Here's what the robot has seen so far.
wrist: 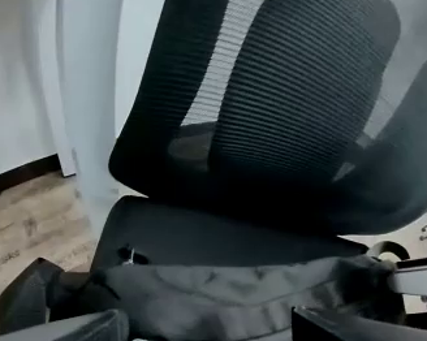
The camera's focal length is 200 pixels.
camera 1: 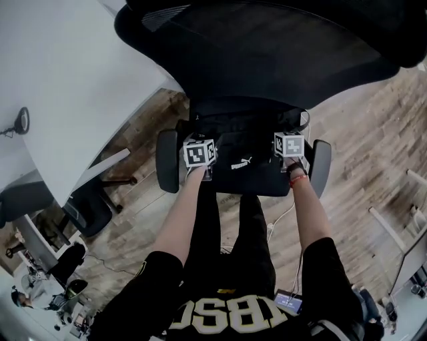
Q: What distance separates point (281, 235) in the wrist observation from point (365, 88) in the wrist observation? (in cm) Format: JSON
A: {"value_cm": 22.0}
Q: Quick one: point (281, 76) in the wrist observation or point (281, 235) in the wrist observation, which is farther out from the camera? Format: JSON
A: {"value": "point (281, 235) in the wrist observation"}
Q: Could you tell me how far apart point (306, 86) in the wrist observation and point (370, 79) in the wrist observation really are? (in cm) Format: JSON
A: {"value_cm": 6.9}
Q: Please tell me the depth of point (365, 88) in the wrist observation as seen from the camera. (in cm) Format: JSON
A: {"value_cm": 16.5}
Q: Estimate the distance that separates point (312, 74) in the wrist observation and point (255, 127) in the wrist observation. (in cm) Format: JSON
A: {"value_cm": 6.8}
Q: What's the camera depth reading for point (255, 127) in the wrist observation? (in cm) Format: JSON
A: {"value_cm": 18.6}
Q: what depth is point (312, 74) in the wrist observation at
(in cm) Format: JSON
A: {"value_cm": 15.9}
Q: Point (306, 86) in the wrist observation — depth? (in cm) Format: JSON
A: {"value_cm": 16.5}
